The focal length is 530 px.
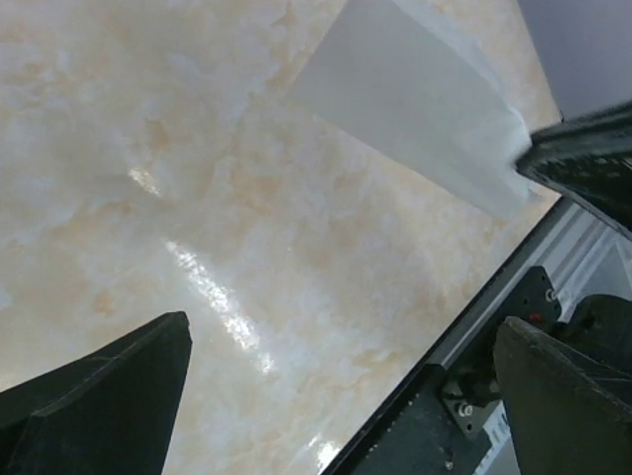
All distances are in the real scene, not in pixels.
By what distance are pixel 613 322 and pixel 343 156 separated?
0.257 meters

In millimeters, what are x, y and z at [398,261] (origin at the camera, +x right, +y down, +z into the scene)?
(72, 21, 462)

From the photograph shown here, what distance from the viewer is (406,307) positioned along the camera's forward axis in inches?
18.32

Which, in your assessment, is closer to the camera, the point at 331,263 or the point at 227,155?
the point at 227,155

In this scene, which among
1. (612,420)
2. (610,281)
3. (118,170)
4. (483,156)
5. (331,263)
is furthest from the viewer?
(610,281)

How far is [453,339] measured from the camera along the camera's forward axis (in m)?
0.493

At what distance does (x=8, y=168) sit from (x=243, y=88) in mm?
161

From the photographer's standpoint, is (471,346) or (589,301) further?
(471,346)

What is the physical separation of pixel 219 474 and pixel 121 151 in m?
0.225

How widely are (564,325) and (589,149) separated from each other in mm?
334

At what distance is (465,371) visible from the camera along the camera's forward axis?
0.490 meters

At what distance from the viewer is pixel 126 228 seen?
335mm

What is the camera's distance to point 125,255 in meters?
0.333

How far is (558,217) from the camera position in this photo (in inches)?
23.73

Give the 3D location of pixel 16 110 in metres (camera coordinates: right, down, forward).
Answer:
(-0.167, -0.071, 0.304)

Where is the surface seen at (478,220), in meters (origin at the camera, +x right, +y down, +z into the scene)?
(0.161, -0.017, 0.523)

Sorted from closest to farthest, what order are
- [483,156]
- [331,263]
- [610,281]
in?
[483,156] < [331,263] < [610,281]

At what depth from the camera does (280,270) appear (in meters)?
0.395

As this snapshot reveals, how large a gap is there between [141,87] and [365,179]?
0.188 m

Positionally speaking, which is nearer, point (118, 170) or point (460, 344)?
point (118, 170)

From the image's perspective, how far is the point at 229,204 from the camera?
37.4 cm

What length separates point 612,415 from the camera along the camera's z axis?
81 mm

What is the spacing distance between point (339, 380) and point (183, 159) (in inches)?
8.19
